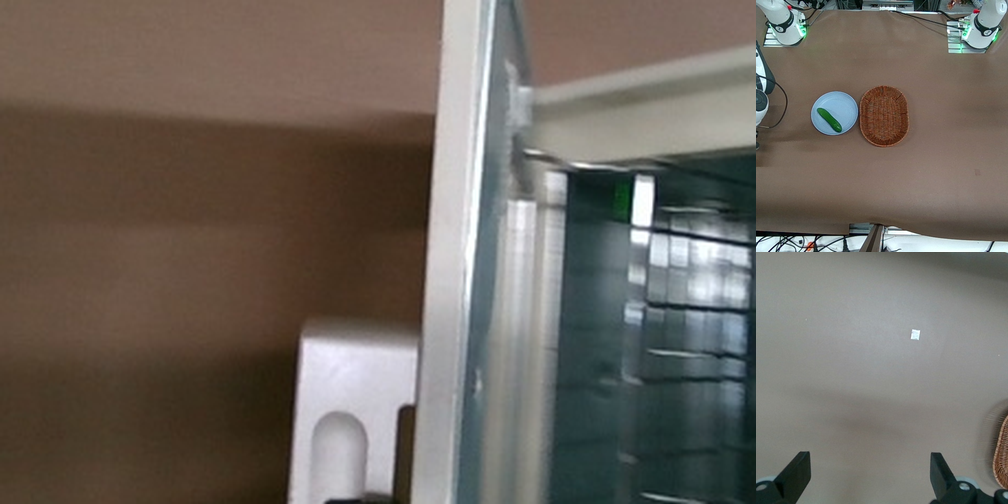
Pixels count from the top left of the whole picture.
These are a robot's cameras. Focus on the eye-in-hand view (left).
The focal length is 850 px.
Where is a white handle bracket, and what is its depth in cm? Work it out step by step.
Location: (350, 429)
Endpoints: (293, 449), (397, 457)
Span in pixels = √((397 - 293)² + (457 - 449)²) = 104 px
Physical span ≈ 2.1 cm
Depth = focal length × physical span / span in pixels = 850 × 2.1 / 104 = 17.2 cm
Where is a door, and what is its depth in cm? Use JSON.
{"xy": [476, 263], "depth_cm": 14.2}
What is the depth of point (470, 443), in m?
0.148
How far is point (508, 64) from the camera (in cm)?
16.2
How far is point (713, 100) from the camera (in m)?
0.251
